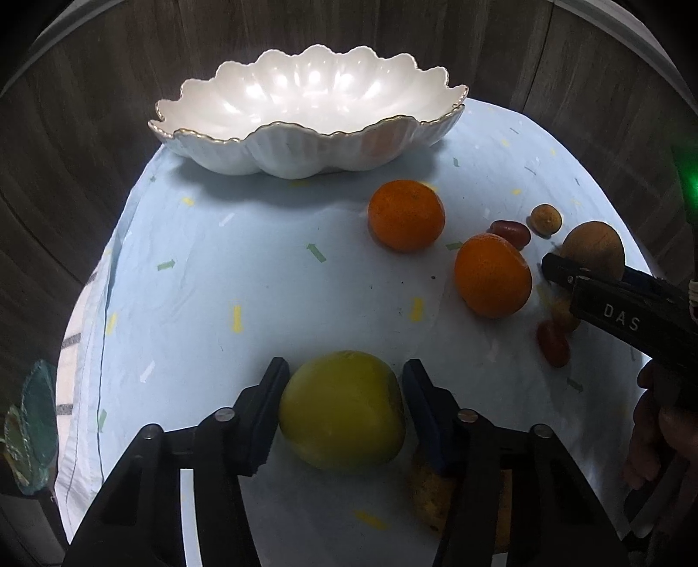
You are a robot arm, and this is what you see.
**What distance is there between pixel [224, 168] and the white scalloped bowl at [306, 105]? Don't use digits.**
eighteen centimetres

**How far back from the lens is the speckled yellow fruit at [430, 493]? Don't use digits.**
eight centimetres

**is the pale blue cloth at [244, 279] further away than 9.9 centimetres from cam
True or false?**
true

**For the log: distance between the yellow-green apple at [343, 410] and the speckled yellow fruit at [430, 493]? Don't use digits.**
five centimetres

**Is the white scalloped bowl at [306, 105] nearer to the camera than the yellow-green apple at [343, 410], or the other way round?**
the yellow-green apple

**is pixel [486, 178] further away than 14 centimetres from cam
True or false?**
true

